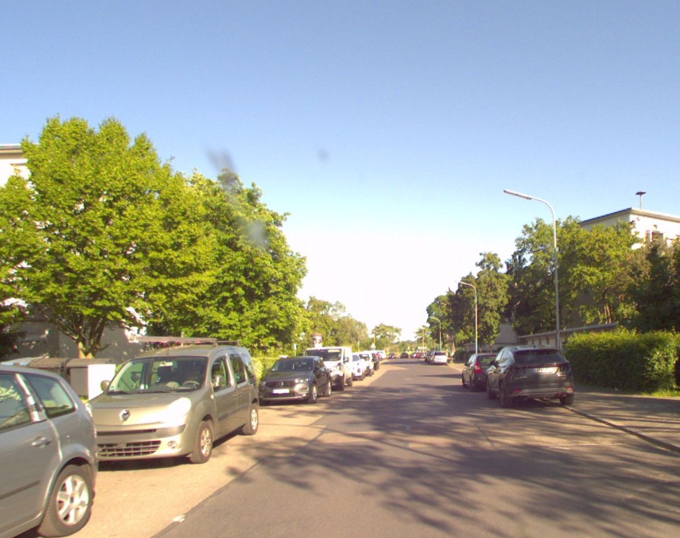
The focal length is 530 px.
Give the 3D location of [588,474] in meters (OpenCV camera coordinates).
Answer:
(3.10, 2.50, 5.99)

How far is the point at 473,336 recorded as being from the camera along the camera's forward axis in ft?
249

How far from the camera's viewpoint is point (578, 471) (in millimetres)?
6122

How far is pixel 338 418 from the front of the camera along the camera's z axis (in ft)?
41.7

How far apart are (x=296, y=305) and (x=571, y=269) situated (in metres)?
28.9

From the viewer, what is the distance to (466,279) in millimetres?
57680

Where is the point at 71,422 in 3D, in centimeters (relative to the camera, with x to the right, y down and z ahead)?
(-247, 143, 511)

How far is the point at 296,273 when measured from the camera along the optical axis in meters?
30.4

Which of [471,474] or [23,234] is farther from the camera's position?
[23,234]

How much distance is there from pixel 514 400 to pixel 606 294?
39385 mm

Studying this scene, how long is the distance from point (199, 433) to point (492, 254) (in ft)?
188

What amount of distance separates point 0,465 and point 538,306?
65.4 m

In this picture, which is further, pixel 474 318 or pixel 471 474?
pixel 474 318

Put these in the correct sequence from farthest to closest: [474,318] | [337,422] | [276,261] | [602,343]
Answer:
1. [474,318]
2. [276,261]
3. [602,343]
4. [337,422]

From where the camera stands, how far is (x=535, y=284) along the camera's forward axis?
54.3 metres

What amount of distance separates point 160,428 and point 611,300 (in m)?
52.9

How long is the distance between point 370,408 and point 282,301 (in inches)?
585

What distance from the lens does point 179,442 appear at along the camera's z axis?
7357 mm

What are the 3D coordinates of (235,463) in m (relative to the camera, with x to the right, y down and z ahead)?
(-1.56, 2.90, 7.89)

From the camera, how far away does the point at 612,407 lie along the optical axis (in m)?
12.2

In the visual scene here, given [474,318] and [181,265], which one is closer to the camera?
[181,265]

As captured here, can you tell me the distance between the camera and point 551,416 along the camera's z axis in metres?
11.6

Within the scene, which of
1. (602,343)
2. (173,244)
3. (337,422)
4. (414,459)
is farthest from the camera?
(173,244)
